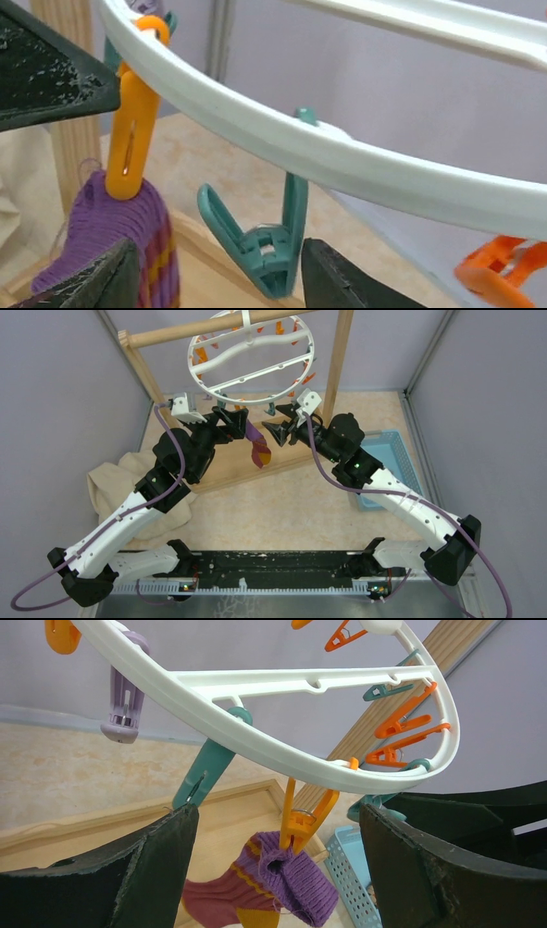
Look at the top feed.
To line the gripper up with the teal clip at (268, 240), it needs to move 1.5 centimetres to the right.
